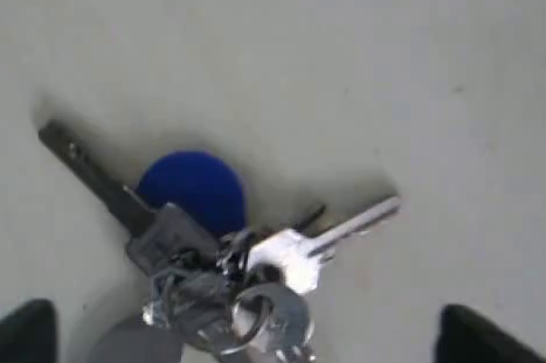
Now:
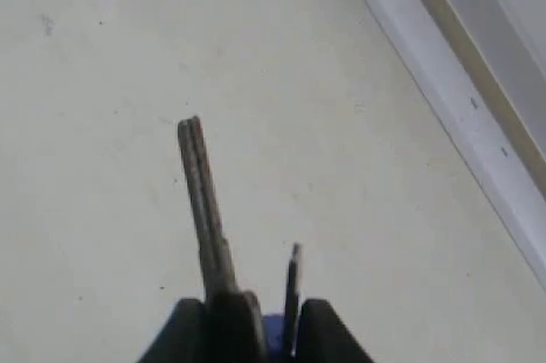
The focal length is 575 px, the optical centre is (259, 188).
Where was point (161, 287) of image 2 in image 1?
[458, 101]
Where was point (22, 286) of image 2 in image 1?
[277, 80]
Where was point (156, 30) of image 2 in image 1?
out of view
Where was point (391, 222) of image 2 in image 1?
out of view
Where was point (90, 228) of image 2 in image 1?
[368, 7]
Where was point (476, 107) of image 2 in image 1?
out of view
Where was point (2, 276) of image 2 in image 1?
[253, 63]
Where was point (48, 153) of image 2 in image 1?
out of view
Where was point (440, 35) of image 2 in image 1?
out of view
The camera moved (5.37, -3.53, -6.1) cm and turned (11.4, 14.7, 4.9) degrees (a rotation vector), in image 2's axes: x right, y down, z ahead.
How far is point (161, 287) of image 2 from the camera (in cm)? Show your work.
Same point in image 1: (458, 101)
Lens distortion: small
Without the rotation = (458, 101) rotated by (-11.4, -14.7, -4.9) degrees = (299, 209)
Disparity in x = 299 - 161 = 138 px
Pixels from centre = 299 - 259 = 40 px
Depth = (focal length * move right - pixels from centre * move ahead) / disparity = (575 * 5.37 - 40 * (-6.1)) / 138 = (3087.75 - (-244)) / 138 = 3331.75 / 138 = 24.1 cm
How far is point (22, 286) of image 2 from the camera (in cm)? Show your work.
Same point in image 1: (277, 80)
Lens distortion: small
Without the rotation = (277, 80) rotated by (-11.4, -14.7, -4.9) degrees = (123, 200)
Disparity in x = 123 - 22 = 101 px
Pixels from centre = 123 - 259 = -136 px
Depth = (focal length * move right - pixels from centre * move ahead) / disparity = (575 * 5.37 - (-136) * (-6.1)) / 101 = (3087.75 - 829.6) / 101 = 2258.15 / 101 = 22.4 cm
